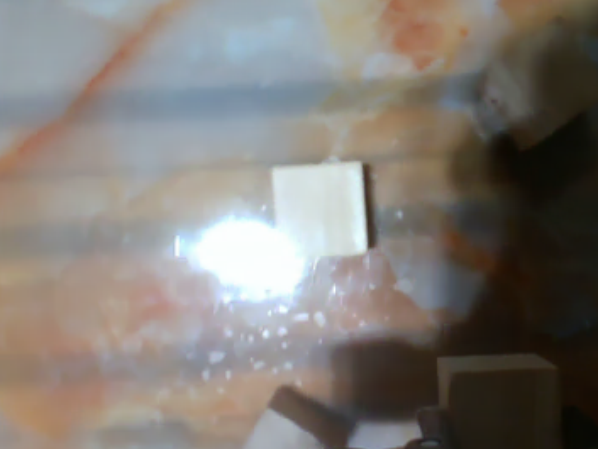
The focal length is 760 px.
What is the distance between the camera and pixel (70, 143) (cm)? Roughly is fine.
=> 28 cm from the camera.
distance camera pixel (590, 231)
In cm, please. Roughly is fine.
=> Around 27 cm.
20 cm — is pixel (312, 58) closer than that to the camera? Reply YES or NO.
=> NO.
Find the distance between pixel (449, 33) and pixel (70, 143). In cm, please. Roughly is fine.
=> They're about 14 cm apart.
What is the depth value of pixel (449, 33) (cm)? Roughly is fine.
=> 27 cm from the camera.
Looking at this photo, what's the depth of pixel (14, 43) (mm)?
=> Estimated at 284 mm.
